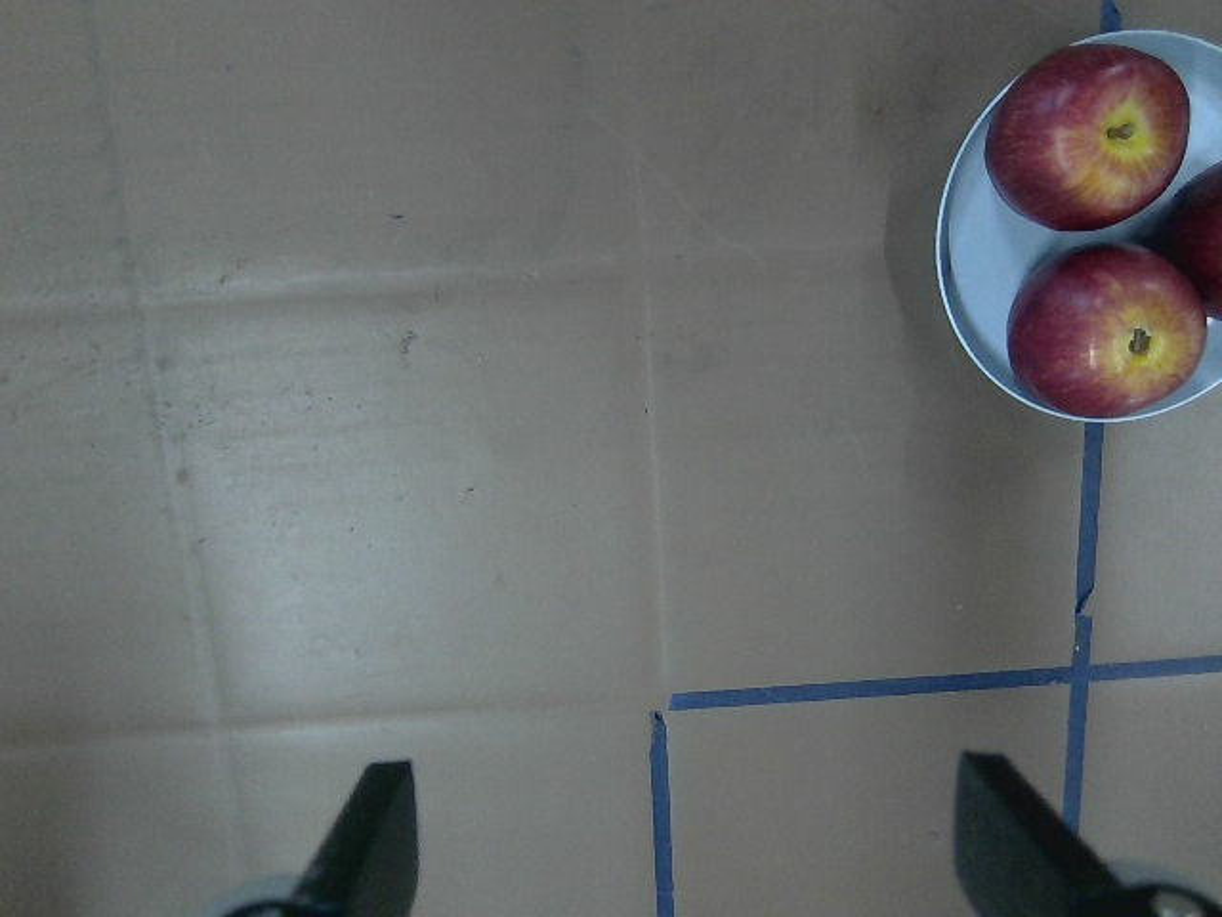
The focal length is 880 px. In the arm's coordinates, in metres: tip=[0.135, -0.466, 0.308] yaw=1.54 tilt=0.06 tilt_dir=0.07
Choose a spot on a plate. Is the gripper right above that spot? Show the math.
Plate: pixel (990, 247)
Spot straight below the gripper: (636, 483)
Offset right in the image ≈ 0.176 m
Offset up in the image ≈ 0.116 m
Image right, in the arm's axes = (cos(yaw), sin(yaw)) = (cos(1.54), sin(1.54)) = (0.031, 1.000)
Image up, in the arm's axes = (-sin(yaw), cos(yaw)) = (-1.000, 0.031)
Move = offset right · image right + offset up · image up = 0.176 · (0.031, 1.000) + 0.116 · (-1.000, 0.031) = (-0.111, 0.180) m
New position = tip + move = (0.135, -0.466) + (-0.111, 0.180) = (0.024, -0.286) m
Length of the move = √((-0.111)² + 0.180²) = 0.211 m
Lined up (within 0.02 m)? 0.211 ≥ 0.02, so no
